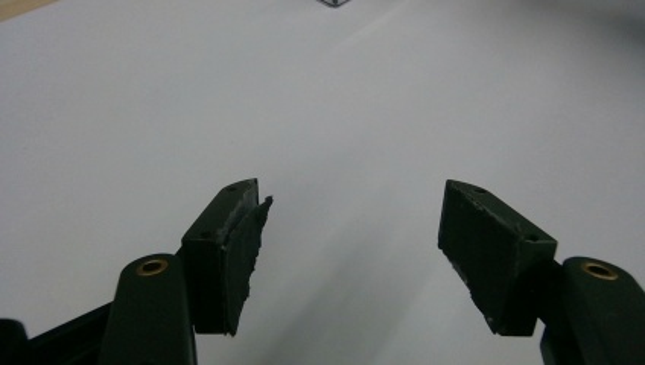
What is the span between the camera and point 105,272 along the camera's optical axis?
165 mm

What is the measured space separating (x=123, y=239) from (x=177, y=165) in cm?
5.3

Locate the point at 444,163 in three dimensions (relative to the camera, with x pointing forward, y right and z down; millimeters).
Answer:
(213, 80, -12)

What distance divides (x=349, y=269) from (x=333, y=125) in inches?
4.01

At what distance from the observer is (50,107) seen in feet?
0.745

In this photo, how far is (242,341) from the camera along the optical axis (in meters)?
0.150

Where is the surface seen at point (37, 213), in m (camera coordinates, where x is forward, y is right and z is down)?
(0.182, -0.158, 0.018)

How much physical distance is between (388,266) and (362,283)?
0.055 ft

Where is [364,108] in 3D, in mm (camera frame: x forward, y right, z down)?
(238, 31, -53)

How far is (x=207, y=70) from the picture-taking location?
25.5cm

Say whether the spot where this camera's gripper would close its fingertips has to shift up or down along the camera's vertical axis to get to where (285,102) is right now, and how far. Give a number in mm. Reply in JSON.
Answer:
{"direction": "up", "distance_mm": 64}

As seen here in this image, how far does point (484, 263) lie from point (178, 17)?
0.319m

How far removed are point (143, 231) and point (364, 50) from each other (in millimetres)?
214

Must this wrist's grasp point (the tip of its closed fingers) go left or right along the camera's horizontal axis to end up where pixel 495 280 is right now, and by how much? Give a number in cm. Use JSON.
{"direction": "right", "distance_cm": 2.9}

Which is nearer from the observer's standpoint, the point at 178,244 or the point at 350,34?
the point at 178,244

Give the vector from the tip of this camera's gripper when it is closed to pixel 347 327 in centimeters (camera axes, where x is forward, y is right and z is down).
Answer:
(4.3, 0.2, 6.2)

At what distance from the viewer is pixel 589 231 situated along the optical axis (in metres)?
0.190

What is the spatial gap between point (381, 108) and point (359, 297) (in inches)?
5.33

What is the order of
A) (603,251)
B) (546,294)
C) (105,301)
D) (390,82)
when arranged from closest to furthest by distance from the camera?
(546,294), (105,301), (603,251), (390,82)

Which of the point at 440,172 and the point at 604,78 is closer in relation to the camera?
the point at 440,172

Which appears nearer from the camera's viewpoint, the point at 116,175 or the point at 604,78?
the point at 116,175

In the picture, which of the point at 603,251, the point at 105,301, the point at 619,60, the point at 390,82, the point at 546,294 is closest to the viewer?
the point at 546,294

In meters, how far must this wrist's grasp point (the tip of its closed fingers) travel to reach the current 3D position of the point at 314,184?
0.089

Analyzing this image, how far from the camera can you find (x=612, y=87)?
26.4cm

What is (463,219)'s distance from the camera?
89 mm

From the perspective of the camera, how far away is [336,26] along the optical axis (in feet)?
0.967

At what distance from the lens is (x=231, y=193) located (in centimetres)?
9.0
